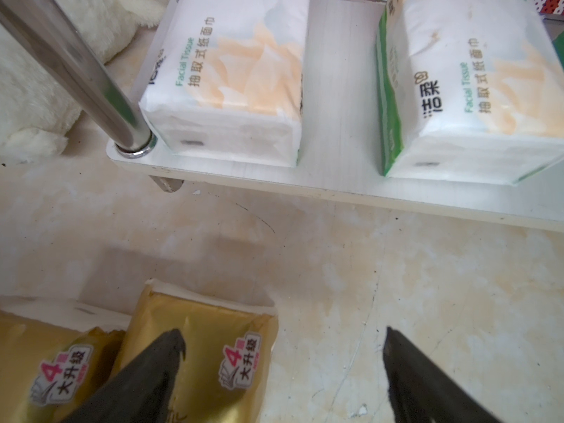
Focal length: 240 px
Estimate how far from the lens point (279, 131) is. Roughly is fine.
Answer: 13 cm
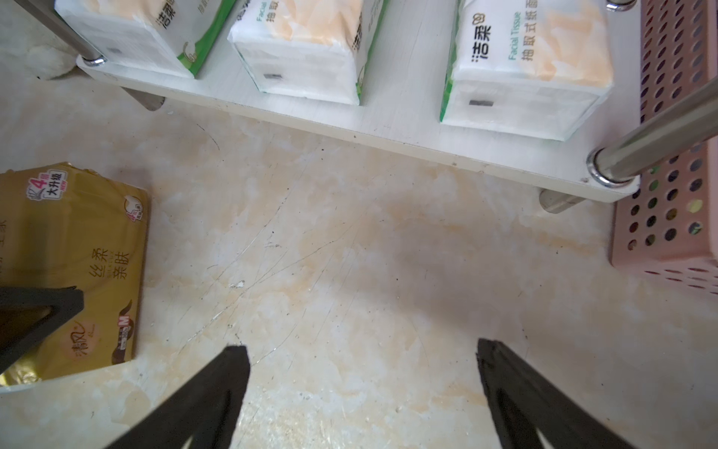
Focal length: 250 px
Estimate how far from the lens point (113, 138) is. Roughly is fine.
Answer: 31 cm
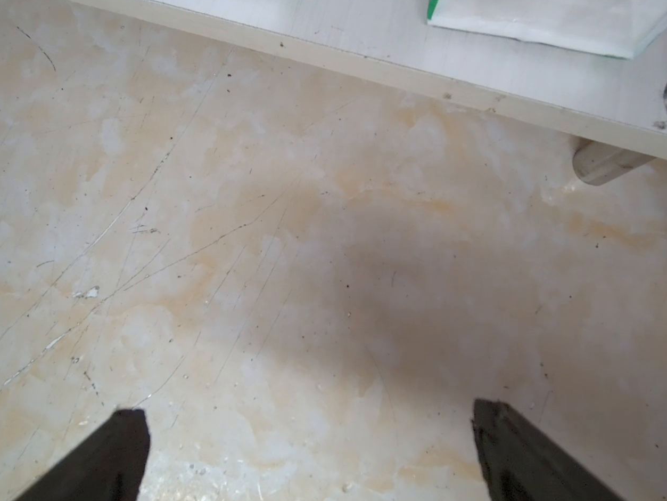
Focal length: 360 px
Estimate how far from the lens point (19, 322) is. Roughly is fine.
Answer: 20 cm
